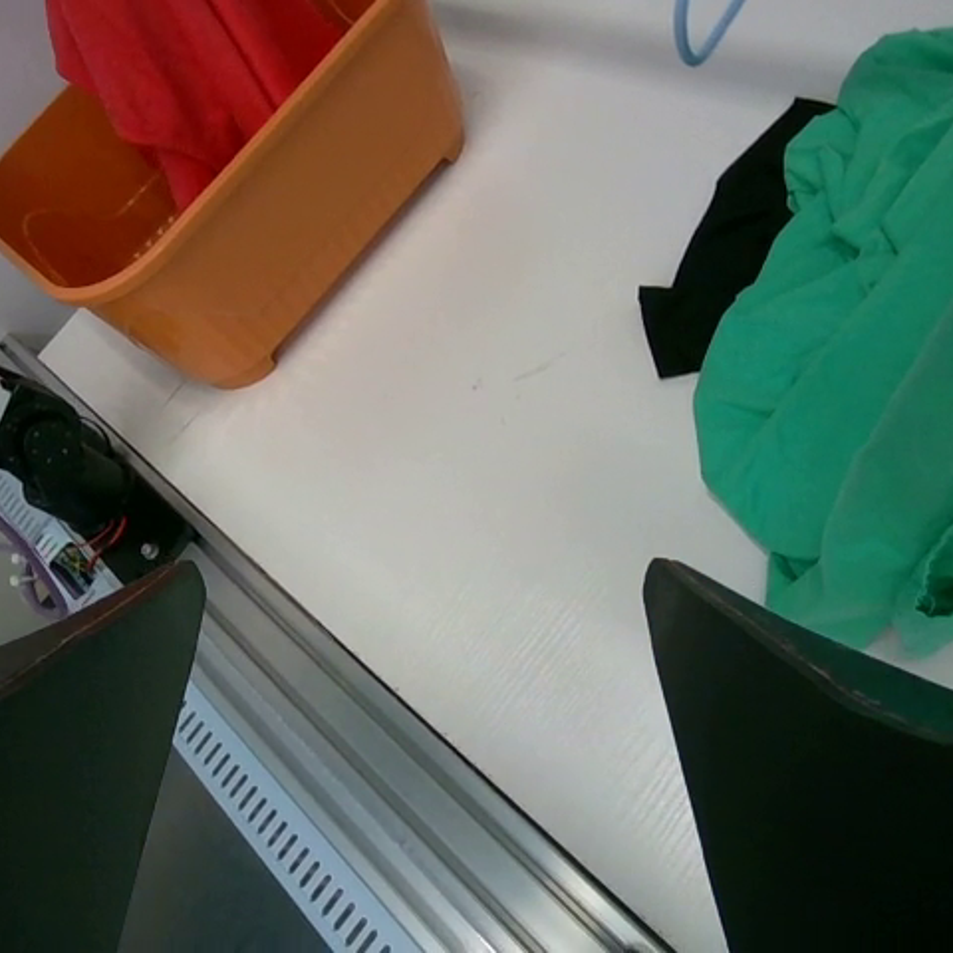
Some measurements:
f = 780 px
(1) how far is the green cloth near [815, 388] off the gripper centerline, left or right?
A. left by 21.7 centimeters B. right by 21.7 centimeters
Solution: B
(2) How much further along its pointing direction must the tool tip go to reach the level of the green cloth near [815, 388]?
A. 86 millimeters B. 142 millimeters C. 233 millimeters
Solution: C
